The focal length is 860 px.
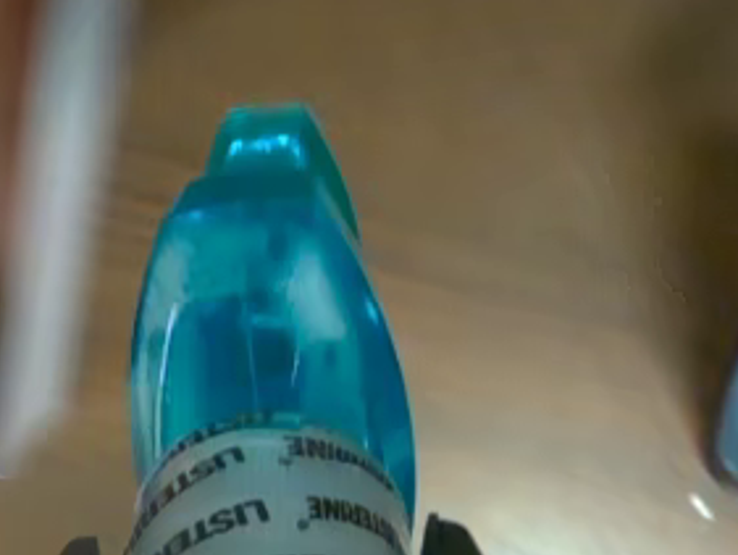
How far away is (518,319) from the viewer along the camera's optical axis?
1.268 feet

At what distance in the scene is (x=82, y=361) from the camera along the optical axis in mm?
368

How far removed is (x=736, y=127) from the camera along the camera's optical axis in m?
0.387

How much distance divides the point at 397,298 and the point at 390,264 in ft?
0.050

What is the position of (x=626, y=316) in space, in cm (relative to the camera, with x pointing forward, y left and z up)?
(39.2, -10.7, -1.7)

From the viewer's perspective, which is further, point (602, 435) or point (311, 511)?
point (602, 435)

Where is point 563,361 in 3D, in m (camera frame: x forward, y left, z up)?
(0.391, -0.081, -0.036)

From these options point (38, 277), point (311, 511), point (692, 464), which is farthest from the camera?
point (692, 464)

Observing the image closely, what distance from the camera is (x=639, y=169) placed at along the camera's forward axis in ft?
1.263

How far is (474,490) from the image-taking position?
1.292ft

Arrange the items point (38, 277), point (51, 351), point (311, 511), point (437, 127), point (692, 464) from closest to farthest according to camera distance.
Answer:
point (311, 511) < point (38, 277) < point (51, 351) < point (437, 127) < point (692, 464)

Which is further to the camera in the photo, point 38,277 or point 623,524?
point 623,524

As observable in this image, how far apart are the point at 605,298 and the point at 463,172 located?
8.2 cm

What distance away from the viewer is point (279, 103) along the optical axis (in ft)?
1.196

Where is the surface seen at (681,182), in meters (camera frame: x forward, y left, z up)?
(0.387, -0.128, 0.040)

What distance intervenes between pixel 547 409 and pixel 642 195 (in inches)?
3.90

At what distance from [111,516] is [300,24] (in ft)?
0.771

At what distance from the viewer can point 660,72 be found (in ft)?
1.250

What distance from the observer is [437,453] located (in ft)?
1.279

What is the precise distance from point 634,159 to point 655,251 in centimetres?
4.0

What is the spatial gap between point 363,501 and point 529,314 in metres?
0.311

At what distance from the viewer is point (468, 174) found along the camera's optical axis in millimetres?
377

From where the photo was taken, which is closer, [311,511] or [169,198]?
[311,511]
